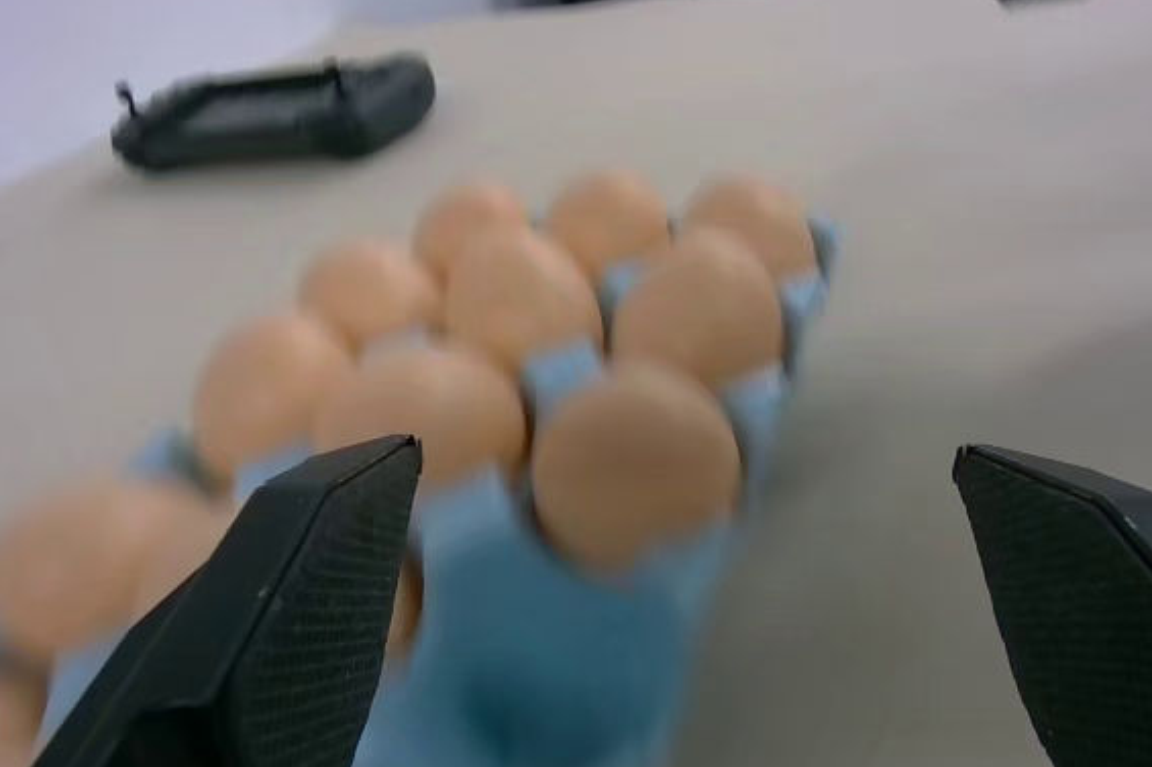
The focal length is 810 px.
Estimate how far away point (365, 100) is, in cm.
48.9
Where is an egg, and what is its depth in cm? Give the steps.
Location: (637, 466)
Opposite edges: (536, 508), (722, 415)
Span in pixels = √((722 - 536)² + (508 - 415)²) = 208 px
Physical span ≈ 4.2 cm
Distance = focal length × physical span / span in pixels = 810 × 4.2 / 208 = 16.4 cm
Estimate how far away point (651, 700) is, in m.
0.139
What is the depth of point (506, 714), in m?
0.133
